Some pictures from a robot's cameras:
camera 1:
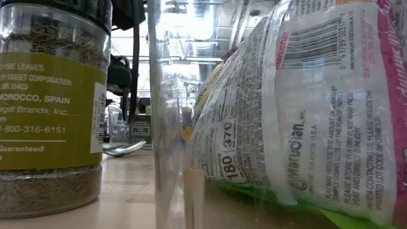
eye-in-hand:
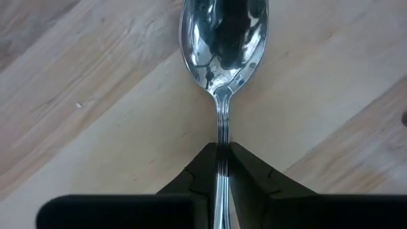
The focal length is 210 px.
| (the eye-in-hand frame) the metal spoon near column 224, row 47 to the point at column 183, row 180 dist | 58 mm |
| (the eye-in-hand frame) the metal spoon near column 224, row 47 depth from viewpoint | 89 mm |
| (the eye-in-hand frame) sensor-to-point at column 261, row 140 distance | 102 mm |
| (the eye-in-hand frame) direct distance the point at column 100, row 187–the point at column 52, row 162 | 27 mm |
